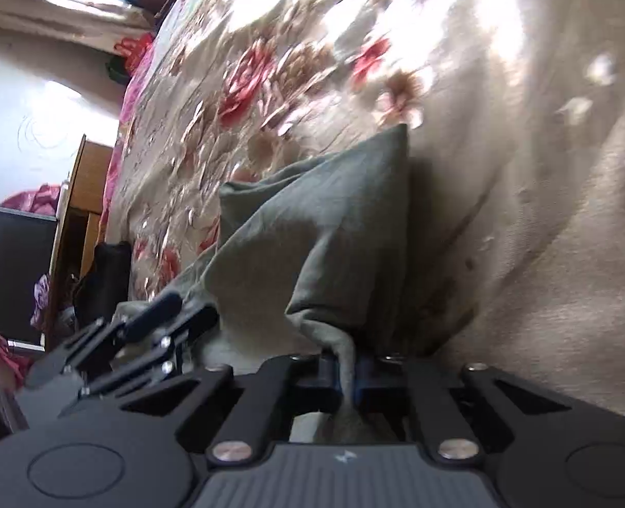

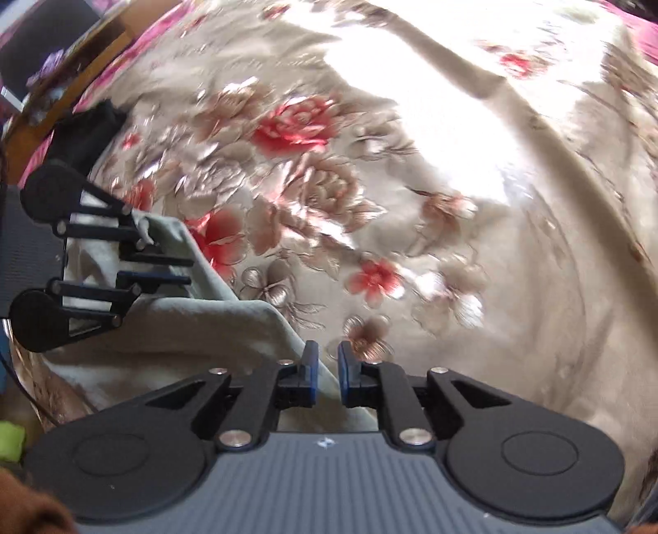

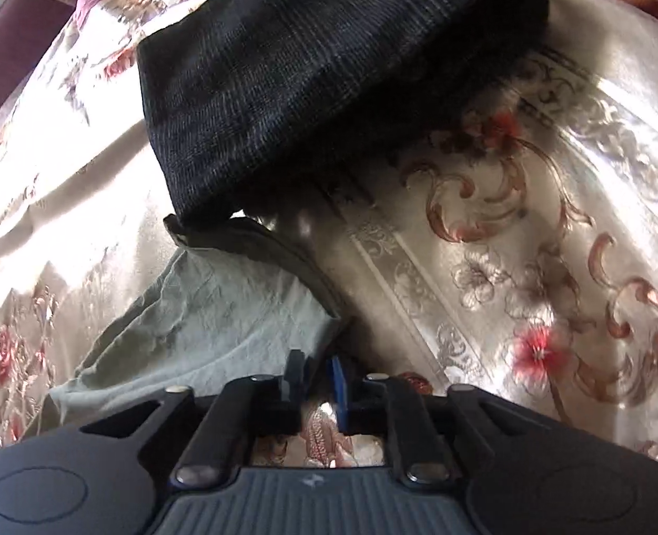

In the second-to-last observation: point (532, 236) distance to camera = 7.3 inches
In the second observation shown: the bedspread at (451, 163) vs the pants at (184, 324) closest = The pants
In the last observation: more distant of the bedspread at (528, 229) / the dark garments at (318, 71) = The dark garments
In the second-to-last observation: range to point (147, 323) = 7.5 inches
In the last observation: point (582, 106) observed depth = 4.9 inches
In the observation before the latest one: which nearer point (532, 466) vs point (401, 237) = Point (532, 466)
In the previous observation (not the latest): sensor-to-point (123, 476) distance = 1.4 inches
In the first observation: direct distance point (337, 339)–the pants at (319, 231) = 1.6 inches
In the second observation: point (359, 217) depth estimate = 8.9 inches
